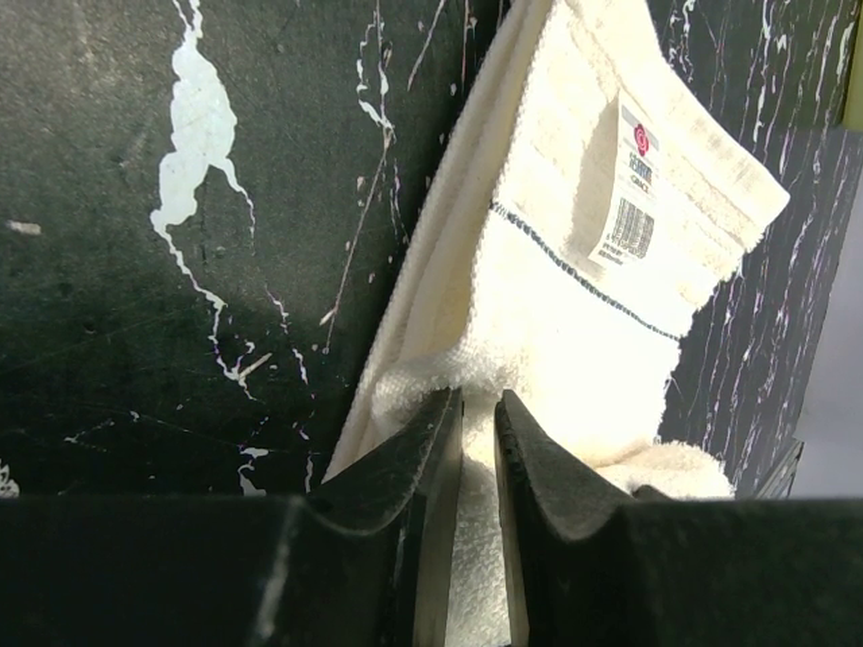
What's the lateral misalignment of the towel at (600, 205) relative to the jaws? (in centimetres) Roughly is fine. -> 3 centimeters to the right.
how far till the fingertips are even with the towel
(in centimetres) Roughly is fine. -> Around 5 centimeters.
